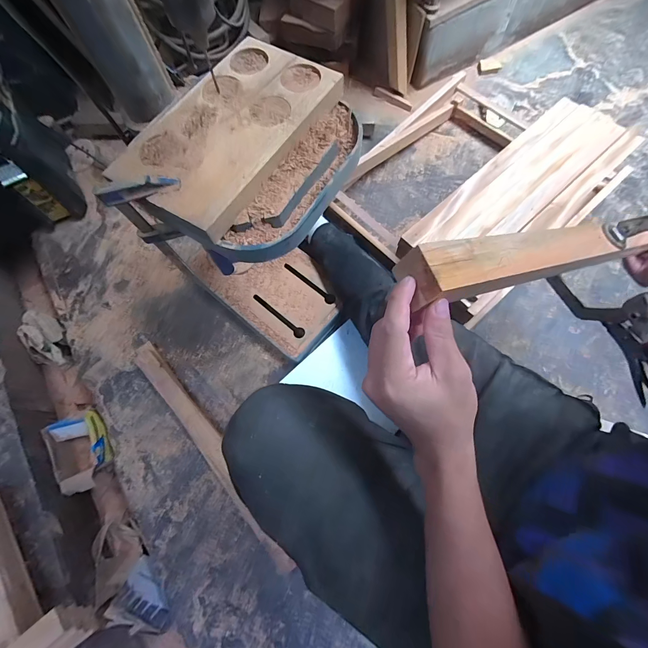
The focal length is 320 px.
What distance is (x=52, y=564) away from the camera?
674 millimetres

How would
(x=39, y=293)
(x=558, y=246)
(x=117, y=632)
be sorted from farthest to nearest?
(x=39, y=293) → (x=117, y=632) → (x=558, y=246)

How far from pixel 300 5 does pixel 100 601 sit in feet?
5.439

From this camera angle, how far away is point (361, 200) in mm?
944

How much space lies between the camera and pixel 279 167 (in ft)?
1.186

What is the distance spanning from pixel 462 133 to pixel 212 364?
1.063m

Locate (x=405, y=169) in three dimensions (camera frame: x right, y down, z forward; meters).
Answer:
(0.255, -0.483, 0.992)

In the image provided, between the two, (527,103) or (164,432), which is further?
(527,103)

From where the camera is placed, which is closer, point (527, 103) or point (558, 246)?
point (558, 246)

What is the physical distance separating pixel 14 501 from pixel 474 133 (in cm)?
160.8

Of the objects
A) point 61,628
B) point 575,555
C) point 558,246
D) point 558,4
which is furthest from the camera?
point 558,4

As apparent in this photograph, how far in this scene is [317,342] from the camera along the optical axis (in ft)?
2.493

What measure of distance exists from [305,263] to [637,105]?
4.216 feet

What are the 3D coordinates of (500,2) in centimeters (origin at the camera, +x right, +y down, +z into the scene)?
(56.6, -103.1, 101.9)

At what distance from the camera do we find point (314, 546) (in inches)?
12.48

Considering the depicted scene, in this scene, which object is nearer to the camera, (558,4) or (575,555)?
(575,555)

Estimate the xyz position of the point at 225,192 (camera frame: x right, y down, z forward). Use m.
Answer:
(-0.103, -0.137, 0.331)

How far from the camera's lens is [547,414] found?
1.483 feet

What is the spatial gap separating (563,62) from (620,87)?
0.215 metres

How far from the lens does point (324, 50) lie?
1075 mm

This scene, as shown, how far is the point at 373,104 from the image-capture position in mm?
1097

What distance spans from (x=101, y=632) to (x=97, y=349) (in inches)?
24.51

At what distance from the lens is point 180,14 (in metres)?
0.248
